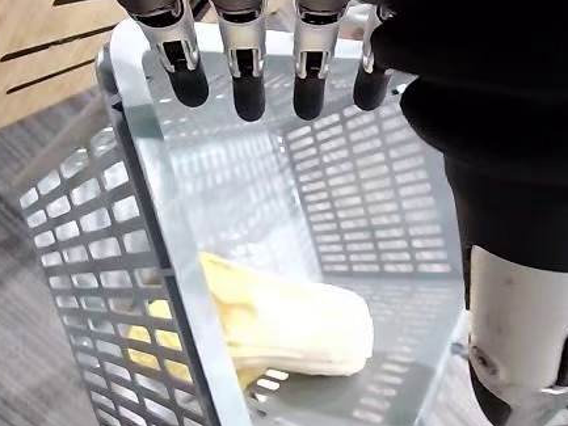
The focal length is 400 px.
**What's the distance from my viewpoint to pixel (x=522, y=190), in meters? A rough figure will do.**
0.07 m.

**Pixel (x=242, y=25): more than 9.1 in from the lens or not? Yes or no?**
No.

